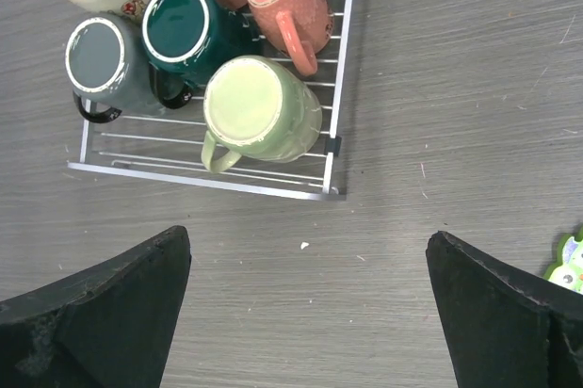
Looking at the gripper, is the pale green cup seen at x=263, y=113 off to its left or its right?
left

The grey cup seen at x=116, y=80 or the rack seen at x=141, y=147 — which is the hand nearer to?
grey cup

What forward advance puts the fingertips level with the pale green cup seen at x=263, y=113? Give it in centimeters.
17.6

